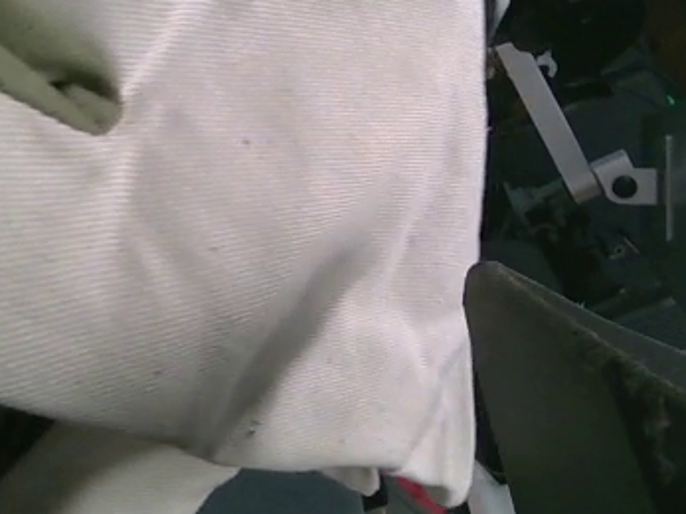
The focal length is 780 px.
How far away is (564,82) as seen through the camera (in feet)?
2.701

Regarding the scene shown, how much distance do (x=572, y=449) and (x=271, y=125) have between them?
0.196ft

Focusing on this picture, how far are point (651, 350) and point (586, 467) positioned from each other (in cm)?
1.7

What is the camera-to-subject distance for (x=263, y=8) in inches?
4.06

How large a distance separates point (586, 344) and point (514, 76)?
741 mm

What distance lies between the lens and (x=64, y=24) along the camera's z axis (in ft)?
0.266

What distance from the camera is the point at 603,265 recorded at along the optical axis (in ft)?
11.965

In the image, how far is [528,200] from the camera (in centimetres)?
338.3

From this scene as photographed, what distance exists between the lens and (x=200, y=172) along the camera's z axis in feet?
0.317

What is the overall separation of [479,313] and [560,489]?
1.54 inches

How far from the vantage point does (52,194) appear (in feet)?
0.260

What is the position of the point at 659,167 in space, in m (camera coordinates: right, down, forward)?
(0.302, -0.089, 0.790)

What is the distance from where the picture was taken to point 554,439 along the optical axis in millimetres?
118

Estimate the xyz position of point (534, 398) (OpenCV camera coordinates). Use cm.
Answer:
(2.8, 2.1, 12.5)

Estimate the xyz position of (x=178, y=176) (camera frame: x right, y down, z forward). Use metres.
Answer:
(-0.020, -0.010, 0.094)

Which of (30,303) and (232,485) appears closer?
(30,303)

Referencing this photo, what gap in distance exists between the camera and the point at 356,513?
767 mm

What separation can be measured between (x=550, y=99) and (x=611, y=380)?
750 millimetres

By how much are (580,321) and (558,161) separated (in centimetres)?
74.2
